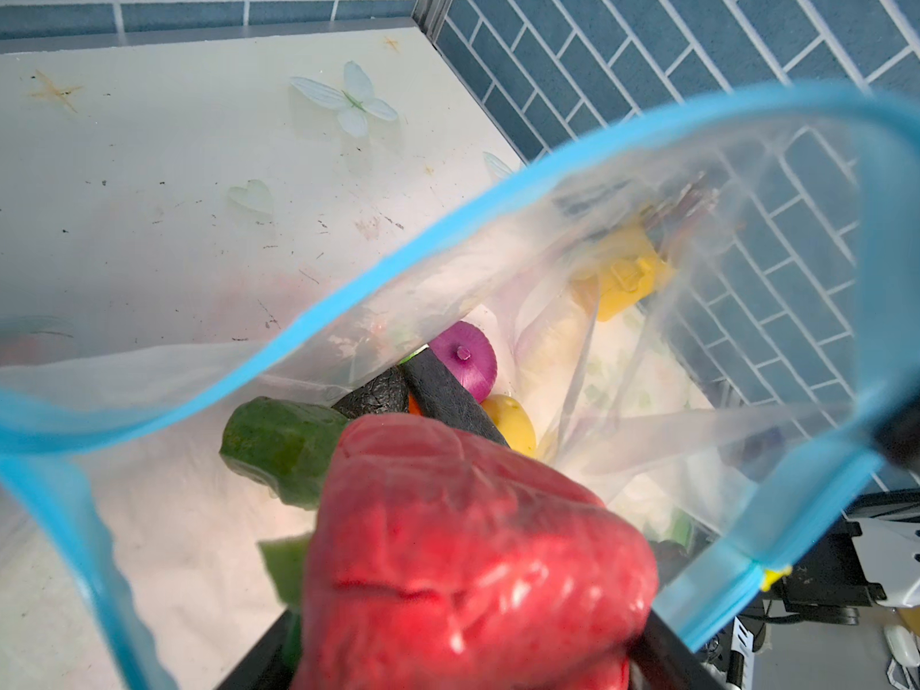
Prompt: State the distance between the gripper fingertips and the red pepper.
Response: It's 1.6 inches.

